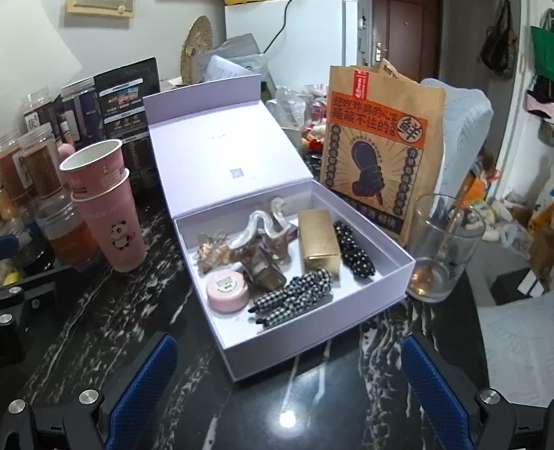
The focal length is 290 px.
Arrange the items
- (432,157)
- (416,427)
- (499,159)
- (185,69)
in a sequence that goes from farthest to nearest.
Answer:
(499,159)
(185,69)
(432,157)
(416,427)

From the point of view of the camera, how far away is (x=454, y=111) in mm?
535

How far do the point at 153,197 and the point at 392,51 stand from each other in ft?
12.225

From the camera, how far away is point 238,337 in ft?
0.943

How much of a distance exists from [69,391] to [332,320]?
0.307 metres

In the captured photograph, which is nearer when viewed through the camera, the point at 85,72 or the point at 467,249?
the point at 467,249

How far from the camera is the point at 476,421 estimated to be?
0.053m

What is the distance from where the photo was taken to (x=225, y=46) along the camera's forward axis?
63.2 centimetres

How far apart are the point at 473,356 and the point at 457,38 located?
3.510 m

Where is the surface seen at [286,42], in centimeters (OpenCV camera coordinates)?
(2.9, -69.5, 95.3)

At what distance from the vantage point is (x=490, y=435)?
0.148 ft

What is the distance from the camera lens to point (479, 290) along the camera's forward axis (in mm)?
1173

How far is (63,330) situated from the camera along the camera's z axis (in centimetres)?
29.5

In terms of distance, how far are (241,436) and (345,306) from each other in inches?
6.17

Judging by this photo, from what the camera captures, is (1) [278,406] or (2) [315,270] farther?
(2) [315,270]

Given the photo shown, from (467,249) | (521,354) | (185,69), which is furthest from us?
(185,69)

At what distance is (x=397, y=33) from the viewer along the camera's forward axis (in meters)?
2.888

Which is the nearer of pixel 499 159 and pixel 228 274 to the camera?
pixel 228 274

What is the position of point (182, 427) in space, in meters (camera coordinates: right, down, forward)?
(-0.089, 0.182, 0.209)

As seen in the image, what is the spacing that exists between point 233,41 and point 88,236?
21.72 inches

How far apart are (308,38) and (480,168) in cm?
147.9

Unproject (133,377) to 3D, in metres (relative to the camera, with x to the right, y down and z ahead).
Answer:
(-0.048, 0.049, 0.078)

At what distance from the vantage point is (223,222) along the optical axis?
0.416m
